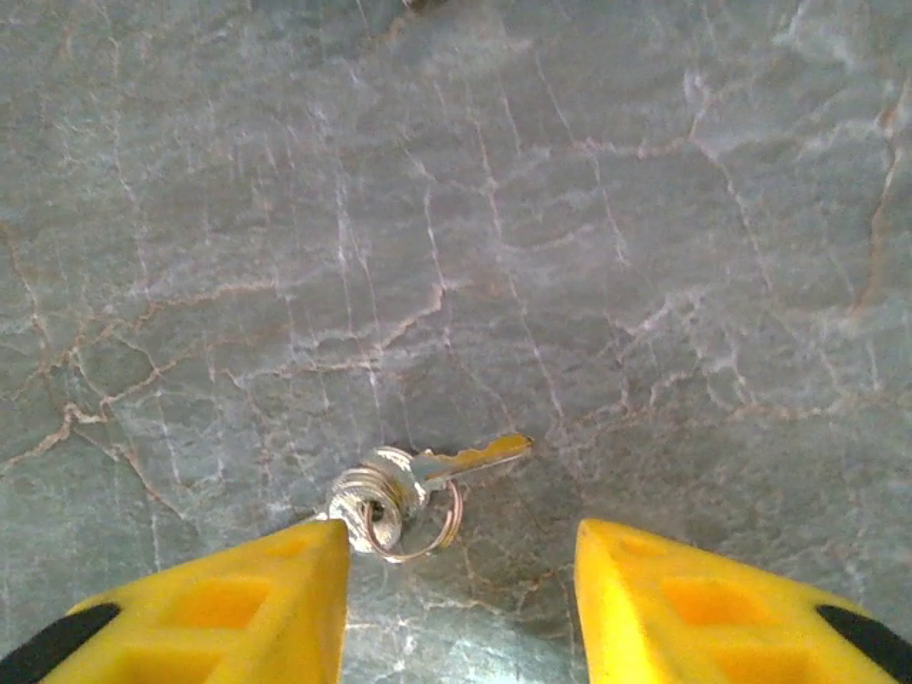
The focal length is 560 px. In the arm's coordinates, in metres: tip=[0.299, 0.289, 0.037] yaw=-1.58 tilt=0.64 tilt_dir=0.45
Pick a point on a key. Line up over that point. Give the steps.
Key: at (473, 458)
Where the gripper would land: (493, 523)
Error right in the picture ≈ -0.003 m
Error up in the picture ≈ 0.013 m
Picture right, in the arm's axes = (cos(yaw), sin(yaw)) = (cos(-1.58), sin(-1.58)) = (-0.009, -1.000)
Picture up, in the arm's axes = (-sin(yaw), cos(yaw)) = (1.000, -0.009)
Move = error right · picture right + error up · picture up = -0.003 · (-0.009, -1.000) + 0.013 · (1.000, -0.009) = (0.013, 0.003) m
Target = tip + move = (0.299, 0.289) + (0.013, 0.003) = (0.312, 0.292) m
Length of the move = √(0.013² + 0.003²) = 0.013 m
Lined up before the move (within 0.02 m)? 0.013 < 0.02, so yes
